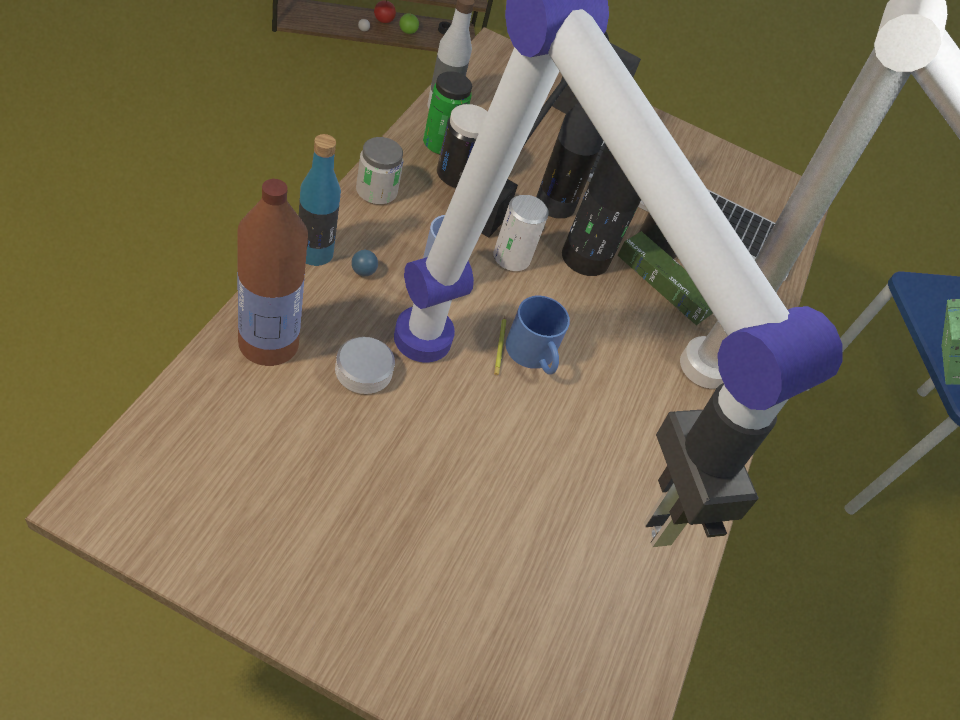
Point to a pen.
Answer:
[500,346]

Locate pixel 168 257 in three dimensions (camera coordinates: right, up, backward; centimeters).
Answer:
(-80.1, 26.3, -227.7)

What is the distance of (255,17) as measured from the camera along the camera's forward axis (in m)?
2.947

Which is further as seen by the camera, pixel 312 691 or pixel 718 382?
pixel 312 691

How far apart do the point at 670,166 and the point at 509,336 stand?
2.078 ft

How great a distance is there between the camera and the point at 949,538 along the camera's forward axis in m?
2.275

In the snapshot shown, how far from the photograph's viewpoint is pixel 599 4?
0.851m

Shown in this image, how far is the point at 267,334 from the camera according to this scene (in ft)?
4.039

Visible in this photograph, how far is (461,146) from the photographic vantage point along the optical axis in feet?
4.986

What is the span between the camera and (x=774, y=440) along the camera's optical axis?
234.4 centimetres

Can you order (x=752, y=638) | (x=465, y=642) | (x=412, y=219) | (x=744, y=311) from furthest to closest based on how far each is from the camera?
(x=752, y=638) > (x=412, y=219) > (x=465, y=642) > (x=744, y=311)

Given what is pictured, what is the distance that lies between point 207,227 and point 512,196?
114.7 cm

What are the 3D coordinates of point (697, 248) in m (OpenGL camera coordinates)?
(0.187, 0.096, -0.761)

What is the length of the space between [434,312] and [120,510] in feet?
1.622

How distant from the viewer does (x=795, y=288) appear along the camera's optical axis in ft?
5.364

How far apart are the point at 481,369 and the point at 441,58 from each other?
0.624 metres

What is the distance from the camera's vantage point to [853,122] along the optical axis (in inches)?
41.55
